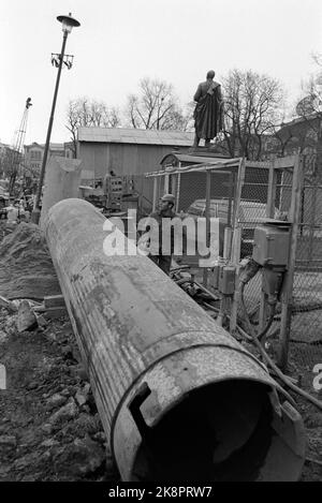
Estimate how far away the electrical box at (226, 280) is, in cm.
506.2
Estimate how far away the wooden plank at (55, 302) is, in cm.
617.6
